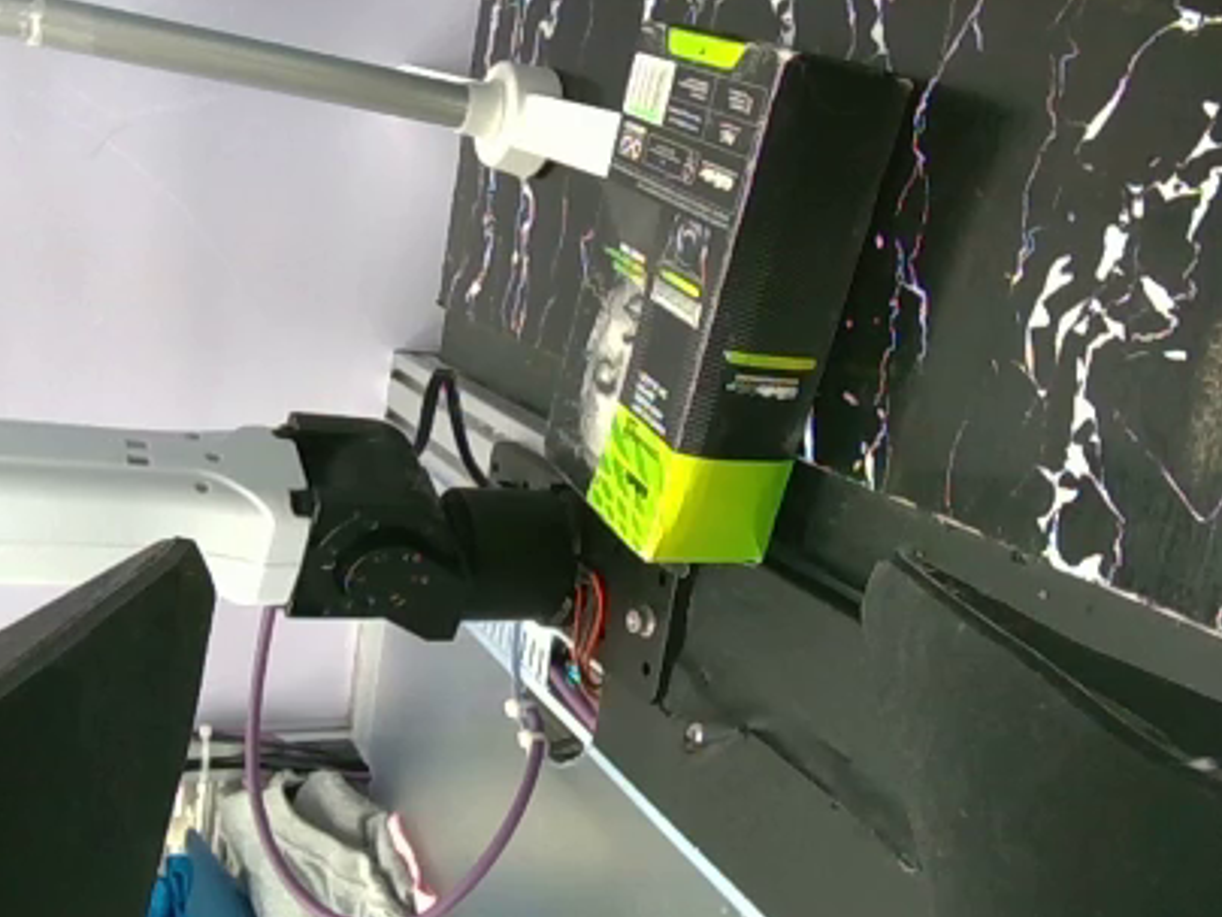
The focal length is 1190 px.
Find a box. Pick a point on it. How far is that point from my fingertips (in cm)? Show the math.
Where the fingertips would meet: at (524, 585), depth ≈ 14.9 cm
Box: at (751, 152), depth ≈ 37.9 cm
Forward = object depth - fingertip depth = 37.9 - 14.9 = 23.0 cm
Right of the fingertips ≈ 7.0 cm
Down from the fingertips ≈ -10.8 cm
Total distance = √(forward² + right² + down²) = √(23.0² + 7.0² + (-10.8)²) = 26.4 cm
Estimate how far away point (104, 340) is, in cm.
75.9
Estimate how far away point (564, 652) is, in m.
0.583
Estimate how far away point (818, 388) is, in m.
0.425
